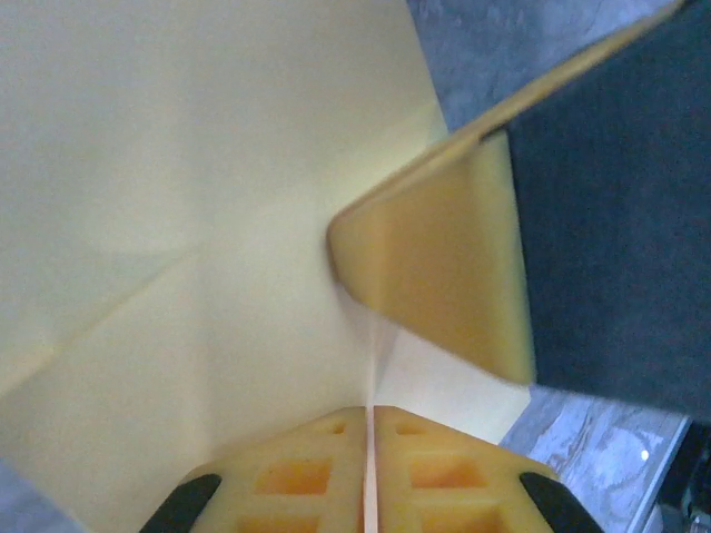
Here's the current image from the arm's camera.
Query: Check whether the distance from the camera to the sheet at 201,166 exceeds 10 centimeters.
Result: no
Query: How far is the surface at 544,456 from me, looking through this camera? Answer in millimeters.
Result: 146
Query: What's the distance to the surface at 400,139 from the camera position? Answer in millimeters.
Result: 94
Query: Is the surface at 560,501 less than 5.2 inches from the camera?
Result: yes
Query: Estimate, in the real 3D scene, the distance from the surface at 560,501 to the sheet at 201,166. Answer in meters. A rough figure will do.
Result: 0.07
